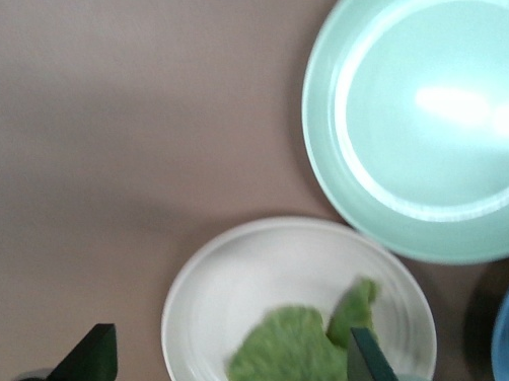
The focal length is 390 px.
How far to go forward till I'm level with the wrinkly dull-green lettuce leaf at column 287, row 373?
13.3 centimetres

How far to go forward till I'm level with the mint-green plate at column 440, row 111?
10.2 centimetres

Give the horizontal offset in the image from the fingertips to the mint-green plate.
right by 13.0 centimetres

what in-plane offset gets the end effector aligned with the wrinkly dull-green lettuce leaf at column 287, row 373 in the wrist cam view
right by 3.3 centimetres, down by 8.6 centimetres

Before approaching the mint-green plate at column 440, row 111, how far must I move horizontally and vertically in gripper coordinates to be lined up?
right by 13.0 centimetres, up by 11.0 centimetres

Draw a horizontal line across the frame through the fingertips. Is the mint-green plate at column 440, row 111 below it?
no

